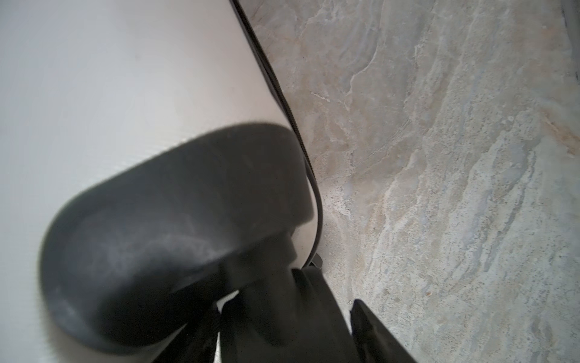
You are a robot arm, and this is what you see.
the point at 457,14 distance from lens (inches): 9.8
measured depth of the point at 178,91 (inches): 2.1
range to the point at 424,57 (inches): 9.8
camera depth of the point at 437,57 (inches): 9.8
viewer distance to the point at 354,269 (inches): 9.4
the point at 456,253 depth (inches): 8.8
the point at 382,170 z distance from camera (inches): 9.6
